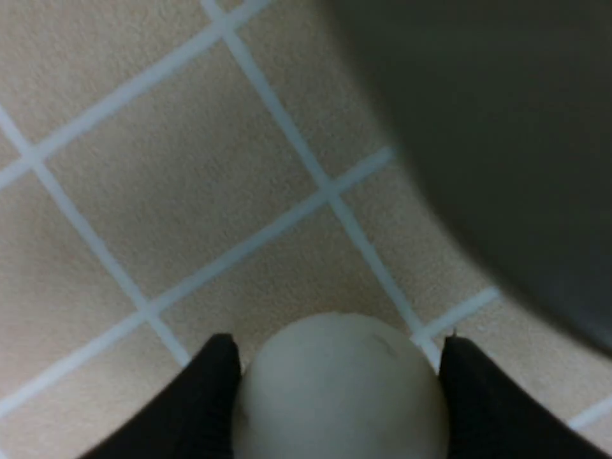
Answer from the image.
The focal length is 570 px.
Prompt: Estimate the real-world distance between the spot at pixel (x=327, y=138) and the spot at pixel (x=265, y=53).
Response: 2.2 centimetres

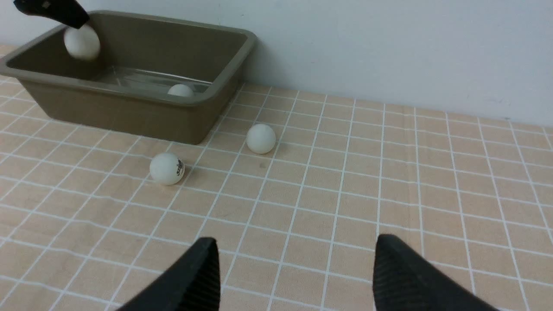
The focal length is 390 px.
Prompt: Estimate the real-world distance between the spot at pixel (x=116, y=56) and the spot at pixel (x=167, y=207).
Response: 36.8 centimetres

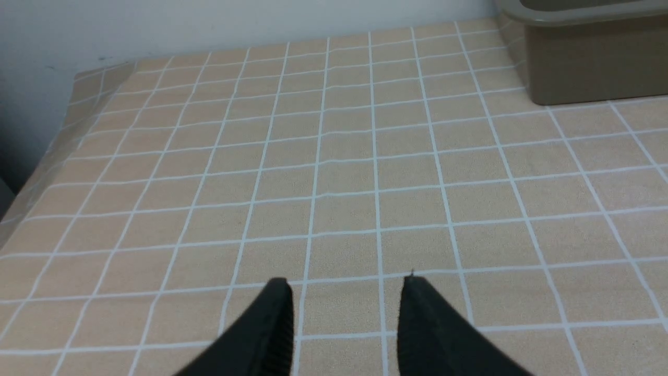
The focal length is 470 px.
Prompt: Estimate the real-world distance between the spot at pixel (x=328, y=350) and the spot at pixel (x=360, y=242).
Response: 8.0 centimetres

